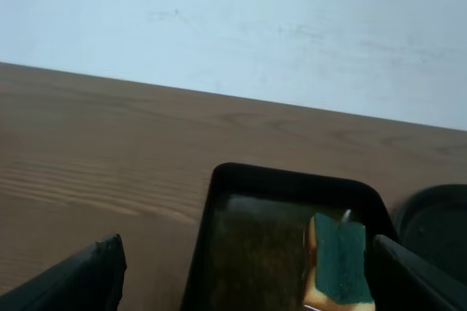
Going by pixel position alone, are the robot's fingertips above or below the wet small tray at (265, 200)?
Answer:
below
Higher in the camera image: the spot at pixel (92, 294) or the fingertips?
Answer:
the fingertips
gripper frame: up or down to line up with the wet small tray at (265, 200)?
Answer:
down
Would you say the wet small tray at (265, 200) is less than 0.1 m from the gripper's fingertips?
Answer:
no
